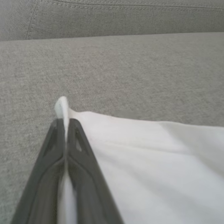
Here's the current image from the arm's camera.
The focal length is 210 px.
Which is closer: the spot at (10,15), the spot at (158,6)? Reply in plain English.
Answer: The spot at (10,15), by the look of it.
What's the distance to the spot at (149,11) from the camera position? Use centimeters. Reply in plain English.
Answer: That's 34.1 cm.
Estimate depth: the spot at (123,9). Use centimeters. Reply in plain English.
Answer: Close to 31.7 cm.
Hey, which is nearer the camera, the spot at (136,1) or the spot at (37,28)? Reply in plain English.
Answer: The nearer one is the spot at (37,28).
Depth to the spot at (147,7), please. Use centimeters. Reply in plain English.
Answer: Approximately 33.6 cm.
